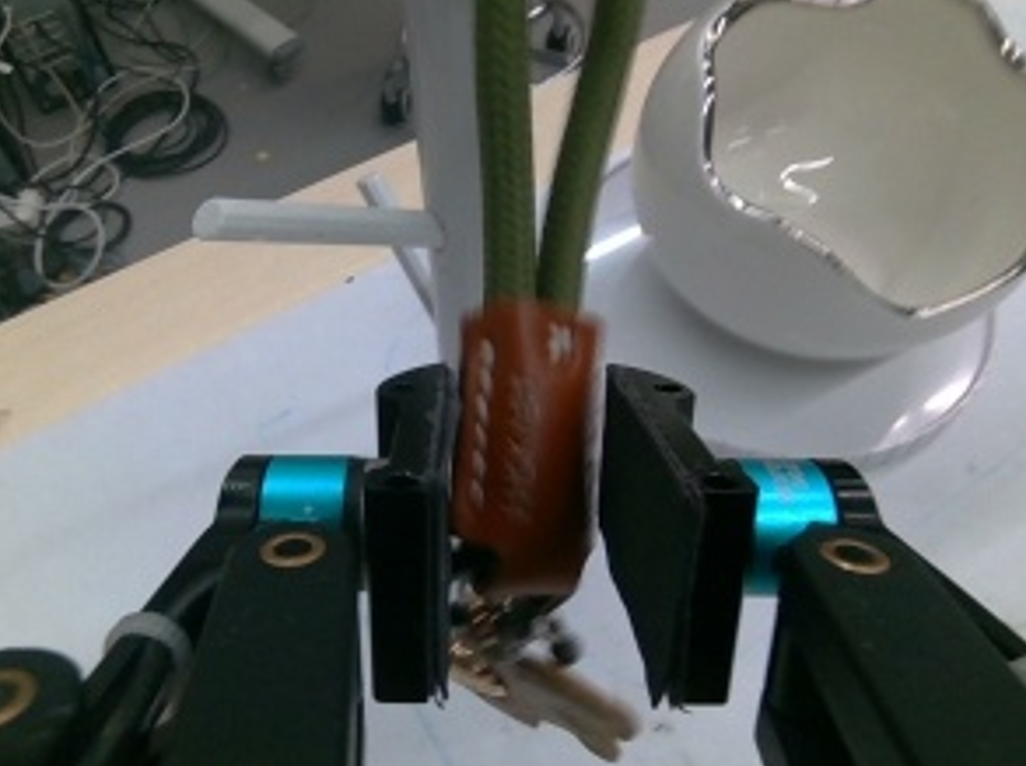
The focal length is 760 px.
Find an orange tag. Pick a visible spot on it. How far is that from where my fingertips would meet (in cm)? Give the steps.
Where the fingertips would meet: pixel (520, 445), depth: about 11.4 cm
Orange tag: pixel (530, 344), depth: about 9.3 cm
Forward = object depth - fingertip depth = 9.3 - 11.4 = -2.1 cm
Right of the fingertips: about 0.0 cm
Down from the fingertips: about -1.4 cm
Straight-line distance = sqrt(forward^2 + right^2 + down^2) = sqrt((-2.1)^2 + 0.0^2 + (-1.4)^2) = 2.5 cm
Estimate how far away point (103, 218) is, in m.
1.26
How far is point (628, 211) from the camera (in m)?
0.33
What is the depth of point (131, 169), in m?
1.33
